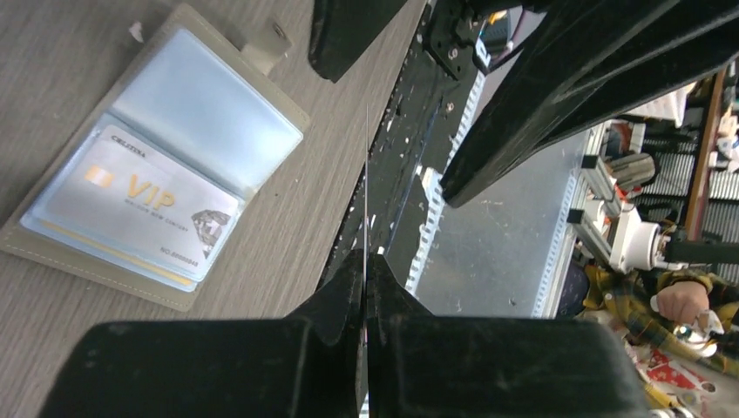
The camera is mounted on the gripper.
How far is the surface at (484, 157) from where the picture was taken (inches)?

about 3.4 inches

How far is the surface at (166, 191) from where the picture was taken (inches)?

about 8.7 inches

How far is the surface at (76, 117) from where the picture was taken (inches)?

about 7.8 inches

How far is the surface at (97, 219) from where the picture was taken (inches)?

about 7.9 inches

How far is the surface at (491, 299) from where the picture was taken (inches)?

about 21.2 inches

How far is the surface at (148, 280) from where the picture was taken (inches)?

about 8.8 inches

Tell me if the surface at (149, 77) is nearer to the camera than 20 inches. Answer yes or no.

yes

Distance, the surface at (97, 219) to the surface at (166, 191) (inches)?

about 1.5 inches

